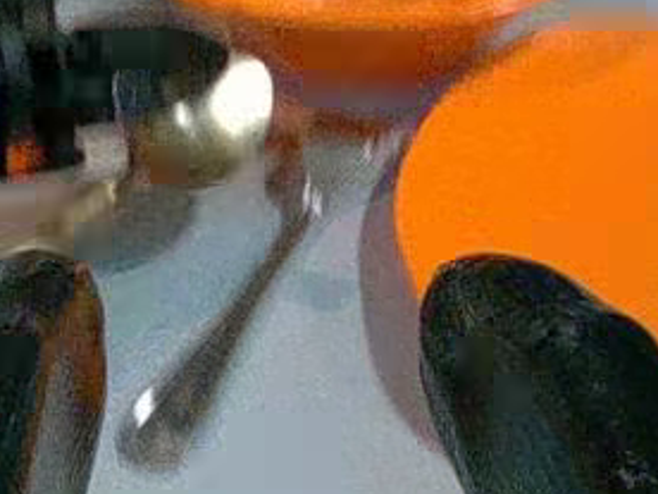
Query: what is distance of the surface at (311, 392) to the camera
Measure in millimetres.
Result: The depth is 259 millimetres.
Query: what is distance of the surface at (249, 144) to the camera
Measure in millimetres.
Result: The depth is 309 millimetres.
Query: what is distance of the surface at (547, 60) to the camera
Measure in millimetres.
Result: The depth is 376 millimetres.
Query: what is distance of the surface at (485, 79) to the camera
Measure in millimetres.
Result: The depth is 367 millimetres.
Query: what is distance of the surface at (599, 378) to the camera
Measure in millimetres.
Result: The depth is 75 millimetres.
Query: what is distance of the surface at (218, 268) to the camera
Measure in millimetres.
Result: The depth is 302 millimetres.
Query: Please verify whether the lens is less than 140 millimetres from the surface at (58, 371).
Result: Yep
